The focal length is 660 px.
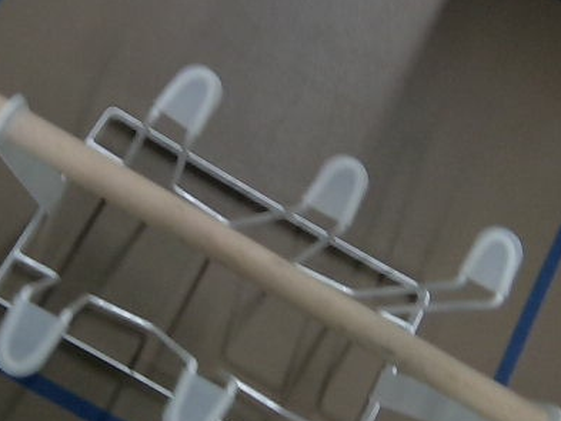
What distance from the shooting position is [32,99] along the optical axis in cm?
38.6

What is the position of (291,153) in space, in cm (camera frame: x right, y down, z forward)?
(0.7, -3.7, 42.3)

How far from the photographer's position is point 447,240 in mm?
441

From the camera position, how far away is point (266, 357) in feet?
1.313

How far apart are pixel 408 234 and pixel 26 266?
0.238m

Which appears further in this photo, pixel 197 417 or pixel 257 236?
pixel 257 236

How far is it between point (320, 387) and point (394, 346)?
18.1 cm

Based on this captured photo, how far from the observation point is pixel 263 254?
0.761 ft

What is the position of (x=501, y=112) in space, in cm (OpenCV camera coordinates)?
(15.0, -6.7, 46.4)

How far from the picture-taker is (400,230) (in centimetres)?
43.4

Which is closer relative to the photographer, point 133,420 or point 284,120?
point 133,420

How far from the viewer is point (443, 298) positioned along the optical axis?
1.430 ft

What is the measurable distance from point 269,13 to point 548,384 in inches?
11.88

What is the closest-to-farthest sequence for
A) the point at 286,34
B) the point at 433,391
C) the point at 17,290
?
the point at 433,391, the point at 17,290, the point at 286,34

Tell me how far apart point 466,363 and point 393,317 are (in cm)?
5.6

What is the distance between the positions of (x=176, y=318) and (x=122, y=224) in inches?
2.55

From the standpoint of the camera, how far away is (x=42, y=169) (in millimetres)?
222

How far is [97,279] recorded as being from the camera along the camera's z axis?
38.1cm

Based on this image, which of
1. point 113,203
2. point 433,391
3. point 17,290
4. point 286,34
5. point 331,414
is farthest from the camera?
point 286,34

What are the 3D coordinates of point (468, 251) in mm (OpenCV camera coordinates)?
(122, 27, 444)

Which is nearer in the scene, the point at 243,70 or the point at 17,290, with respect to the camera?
the point at 17,290

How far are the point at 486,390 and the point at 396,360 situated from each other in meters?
0.035

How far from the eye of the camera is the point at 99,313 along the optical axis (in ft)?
1.243
